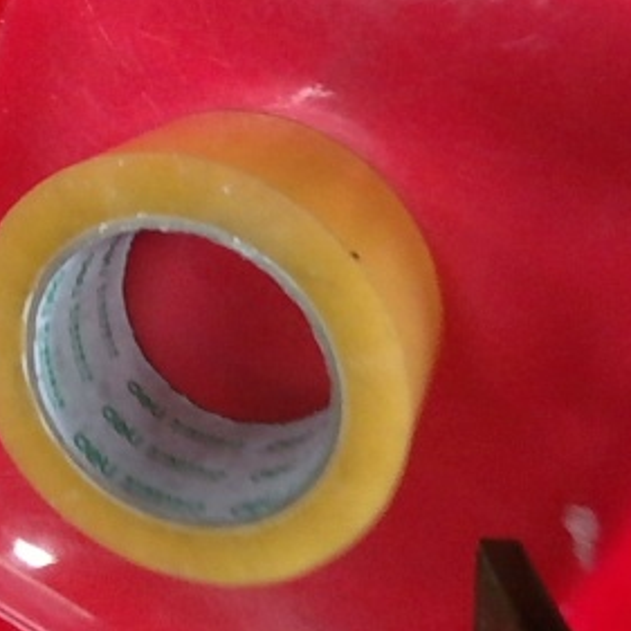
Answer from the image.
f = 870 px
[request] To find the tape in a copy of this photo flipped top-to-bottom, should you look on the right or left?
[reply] left
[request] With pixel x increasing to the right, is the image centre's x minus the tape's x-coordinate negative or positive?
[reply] positive
